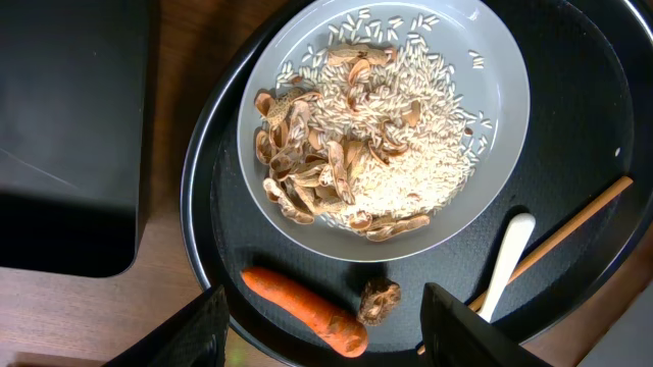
If the robot was trying to centre the large round black tray at column 584, row 39, did its aim overshoot to the left?
(A) no
(B) yes

B

Is the part of the large round black tray at column 584, row 39 lost if only the right half of the frame is kept?
(A) yes
(B) no

B

